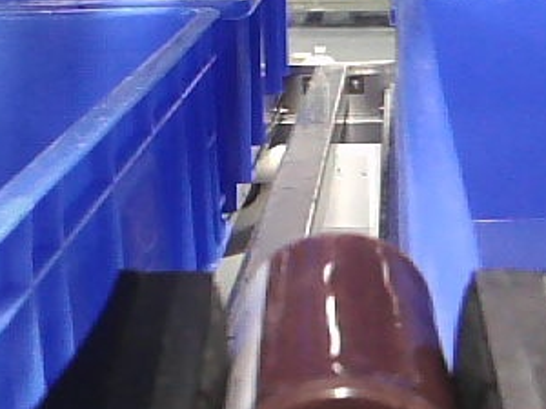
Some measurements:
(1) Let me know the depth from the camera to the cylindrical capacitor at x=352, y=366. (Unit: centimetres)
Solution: That's 10.0 cm.
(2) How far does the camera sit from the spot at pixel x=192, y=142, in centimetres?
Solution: Its depth is about 53.3 cm.
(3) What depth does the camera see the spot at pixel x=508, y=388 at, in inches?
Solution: Depth: 3.6 in.
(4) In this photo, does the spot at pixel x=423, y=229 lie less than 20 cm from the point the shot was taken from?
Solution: No.
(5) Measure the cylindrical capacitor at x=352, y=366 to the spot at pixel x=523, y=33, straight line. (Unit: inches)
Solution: Around 19.6 in.
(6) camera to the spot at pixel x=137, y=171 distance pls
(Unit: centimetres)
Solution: Approximately 40.7 cm.
